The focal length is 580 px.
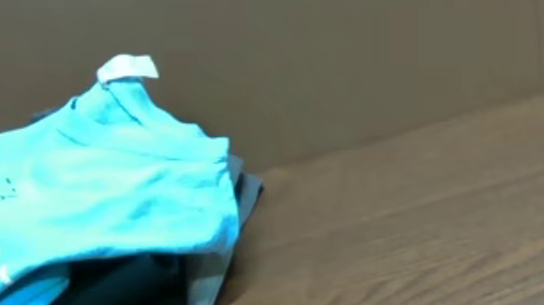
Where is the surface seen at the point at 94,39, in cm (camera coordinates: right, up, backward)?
(-16.1, 10.3, -58.0)

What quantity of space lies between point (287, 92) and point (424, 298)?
0.29m

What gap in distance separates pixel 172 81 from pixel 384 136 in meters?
0.22

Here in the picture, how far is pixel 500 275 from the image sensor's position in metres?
0.35

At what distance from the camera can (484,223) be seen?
16.09 inches

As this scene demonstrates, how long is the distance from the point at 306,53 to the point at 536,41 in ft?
0.76

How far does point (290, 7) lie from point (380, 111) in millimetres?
137

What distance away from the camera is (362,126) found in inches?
23.76

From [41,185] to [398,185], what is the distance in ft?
0.92

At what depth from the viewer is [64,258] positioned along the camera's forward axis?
1.181 feet

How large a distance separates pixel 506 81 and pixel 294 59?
219 mm

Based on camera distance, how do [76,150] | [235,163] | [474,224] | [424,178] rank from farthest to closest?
1. [235,163]
2. [424,178]
3. [76,150]
4. [474,224]

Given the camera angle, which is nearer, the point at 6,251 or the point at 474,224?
the point at 6,251

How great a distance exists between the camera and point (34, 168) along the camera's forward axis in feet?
1.44

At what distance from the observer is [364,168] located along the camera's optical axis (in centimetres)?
55.5

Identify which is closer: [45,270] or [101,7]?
[45,270]

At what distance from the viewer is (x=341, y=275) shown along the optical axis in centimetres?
41.1

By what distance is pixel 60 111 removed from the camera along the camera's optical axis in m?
0.49

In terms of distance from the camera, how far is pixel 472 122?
1.870ft

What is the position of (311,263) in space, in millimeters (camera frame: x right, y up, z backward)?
(31, -86, -439)

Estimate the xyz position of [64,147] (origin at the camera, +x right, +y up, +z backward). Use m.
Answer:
(-0.151, 0.002, -0.456)

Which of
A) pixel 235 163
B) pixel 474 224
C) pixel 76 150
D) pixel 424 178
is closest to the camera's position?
pixel 474 224

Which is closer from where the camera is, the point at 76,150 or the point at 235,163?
the point at 76,150
